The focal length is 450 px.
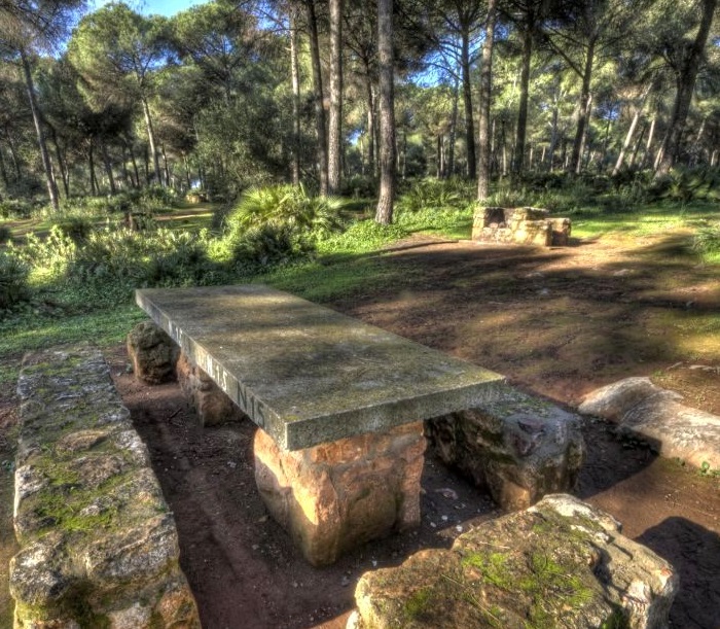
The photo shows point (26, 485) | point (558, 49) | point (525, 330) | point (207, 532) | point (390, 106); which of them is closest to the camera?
point (26, 485)

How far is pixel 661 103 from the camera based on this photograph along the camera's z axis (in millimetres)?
35688

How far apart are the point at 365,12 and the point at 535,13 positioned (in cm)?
678

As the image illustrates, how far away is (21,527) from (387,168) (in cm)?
1201

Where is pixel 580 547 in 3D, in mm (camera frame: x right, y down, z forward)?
(846, 892, 1738)

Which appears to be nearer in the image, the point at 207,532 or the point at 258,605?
the point at 258,605

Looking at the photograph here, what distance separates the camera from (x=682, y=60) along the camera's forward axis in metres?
18.9

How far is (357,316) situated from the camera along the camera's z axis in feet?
22.0

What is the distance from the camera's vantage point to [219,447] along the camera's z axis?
3.58 metres

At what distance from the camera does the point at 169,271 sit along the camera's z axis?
9.65 metres

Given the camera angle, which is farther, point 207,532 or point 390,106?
point 390,106

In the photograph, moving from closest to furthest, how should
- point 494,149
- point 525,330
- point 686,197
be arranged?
1. point 525,330
2. point 686,197
3. point 494,149

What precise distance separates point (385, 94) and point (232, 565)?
1209cm

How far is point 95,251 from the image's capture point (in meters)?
10.5

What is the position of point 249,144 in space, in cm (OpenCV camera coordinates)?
(-428, -657, 1755)

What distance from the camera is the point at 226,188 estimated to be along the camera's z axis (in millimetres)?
19000

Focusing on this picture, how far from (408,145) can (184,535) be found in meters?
53.6

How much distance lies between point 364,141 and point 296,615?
1939 inches

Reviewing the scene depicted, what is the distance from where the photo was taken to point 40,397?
120 inches

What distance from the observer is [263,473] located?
2762mm

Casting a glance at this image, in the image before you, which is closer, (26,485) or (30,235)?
(26,485)

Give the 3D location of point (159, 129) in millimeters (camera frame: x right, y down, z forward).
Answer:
(-14210, -13150, 32188)

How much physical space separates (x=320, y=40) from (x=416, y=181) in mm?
7320
